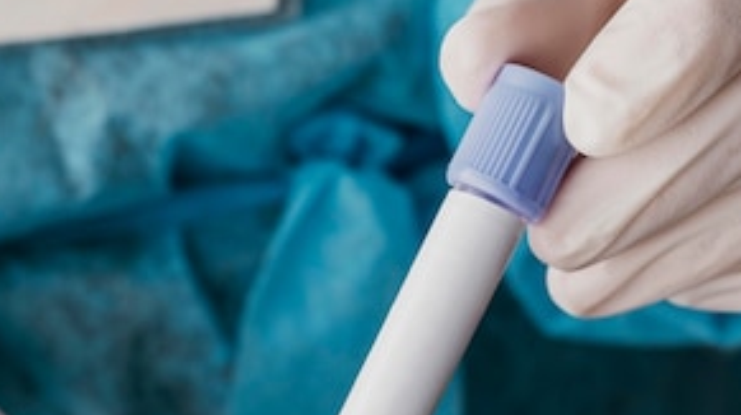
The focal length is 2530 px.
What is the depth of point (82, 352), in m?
0.523
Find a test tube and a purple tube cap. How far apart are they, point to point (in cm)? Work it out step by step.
Test tube: at (436, 314), depth ≈ 40.3 cm
Purple tube cap: at (515, 143), depth ≈ 40.8 cm
Difference in the image plane ≈ 3.0 cm
Depth difference = 40.8 - 40.3 = 0.5 cm
Total distance = sqrt(difference in the image plane^2 + depth difference^2) = sqrt(3.0^2 + 0.5^2) = 3.0 cm
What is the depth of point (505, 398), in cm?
55.2
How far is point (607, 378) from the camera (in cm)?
56.7
